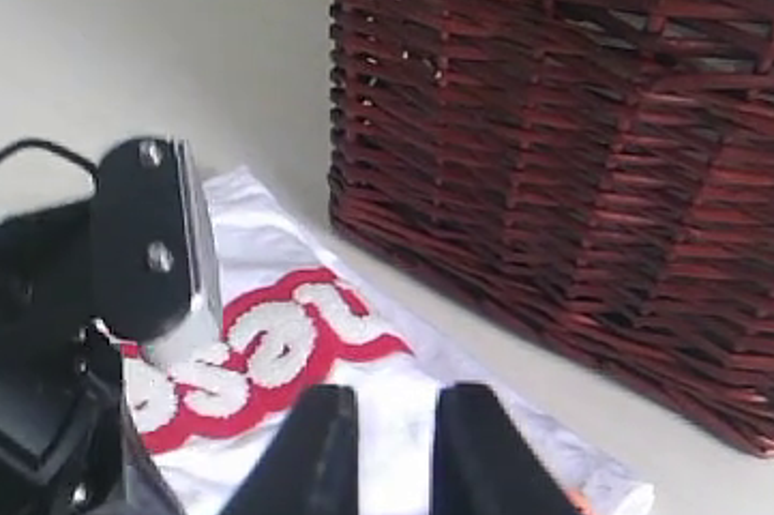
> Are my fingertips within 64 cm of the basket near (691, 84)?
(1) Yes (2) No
1
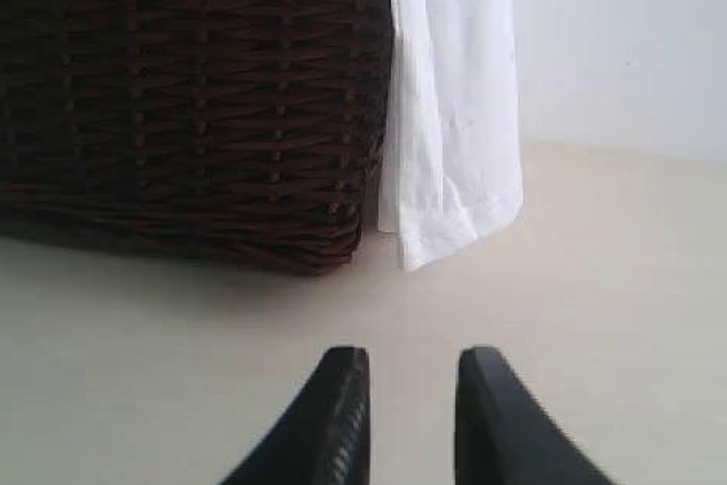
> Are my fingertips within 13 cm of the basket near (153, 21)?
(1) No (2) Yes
1
